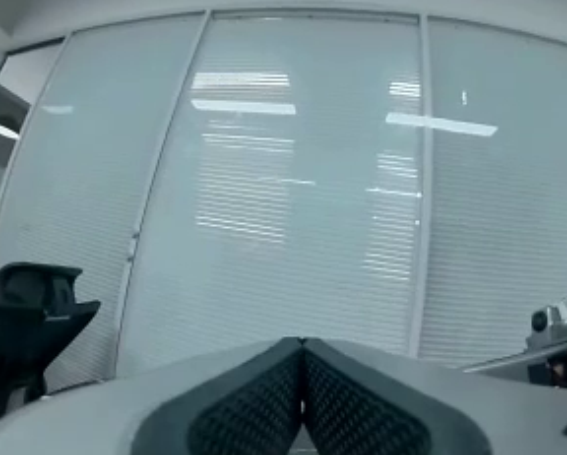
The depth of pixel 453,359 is 0.89 m.
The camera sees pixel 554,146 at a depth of 0.93 m.
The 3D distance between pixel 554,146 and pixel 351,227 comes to 0.94 m.
